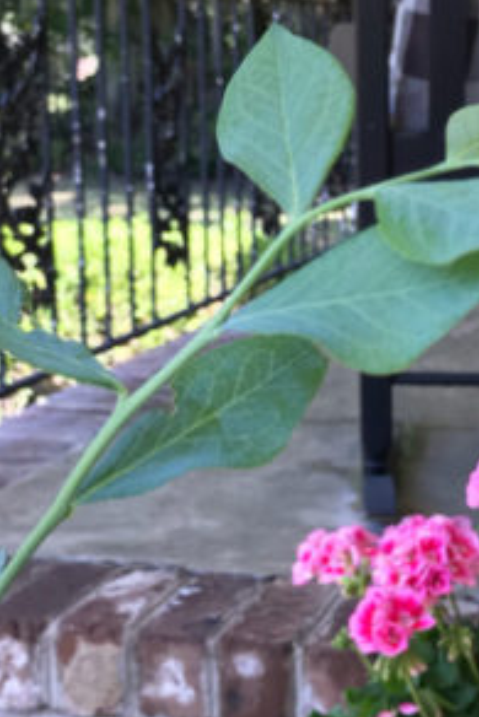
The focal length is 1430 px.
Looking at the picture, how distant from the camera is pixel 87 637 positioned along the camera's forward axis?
1.64 meters

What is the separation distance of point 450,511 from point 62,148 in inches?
356

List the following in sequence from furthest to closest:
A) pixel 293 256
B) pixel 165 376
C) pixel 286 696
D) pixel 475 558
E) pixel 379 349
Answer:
pixel 293 256 > pixel 286 696 > pixel 475 558 > pixel 165 376 > pixel 379 349

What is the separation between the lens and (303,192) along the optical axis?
303 mm

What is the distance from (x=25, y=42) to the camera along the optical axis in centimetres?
290

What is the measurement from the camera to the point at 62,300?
15.3 ft

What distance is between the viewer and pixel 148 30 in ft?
11.8

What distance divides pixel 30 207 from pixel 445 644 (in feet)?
6.54

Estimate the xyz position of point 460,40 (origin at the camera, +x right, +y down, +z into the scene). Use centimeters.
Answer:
(29, -41, 185)

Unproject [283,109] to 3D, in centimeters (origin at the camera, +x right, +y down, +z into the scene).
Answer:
(1, -5, 31)

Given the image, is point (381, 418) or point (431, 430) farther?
point (431, 430)

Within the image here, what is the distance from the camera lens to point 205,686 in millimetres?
1609

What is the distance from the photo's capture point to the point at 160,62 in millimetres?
3809

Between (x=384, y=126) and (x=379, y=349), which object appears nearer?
(x=379, y=349)

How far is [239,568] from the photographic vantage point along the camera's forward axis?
1.81m

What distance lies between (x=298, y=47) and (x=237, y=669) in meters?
1.34

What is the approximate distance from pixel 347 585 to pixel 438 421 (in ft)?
4.32

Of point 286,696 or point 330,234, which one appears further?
point 330,234

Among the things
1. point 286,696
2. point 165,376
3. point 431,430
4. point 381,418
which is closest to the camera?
point 165,376

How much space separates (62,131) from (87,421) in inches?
331

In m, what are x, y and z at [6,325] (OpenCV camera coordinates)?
(-0.05, -0.01, 0.32)

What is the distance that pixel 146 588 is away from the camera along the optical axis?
1.73 m

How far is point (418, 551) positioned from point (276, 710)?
19.8 inches
